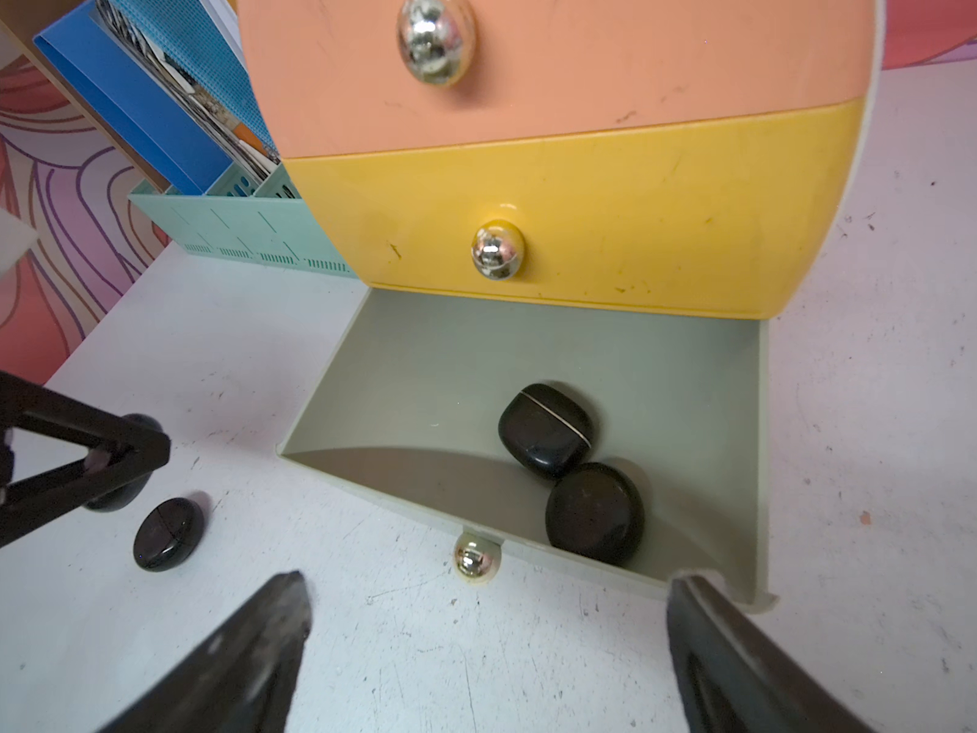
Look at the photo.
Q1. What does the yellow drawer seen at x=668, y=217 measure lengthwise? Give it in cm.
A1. Around 22 cm

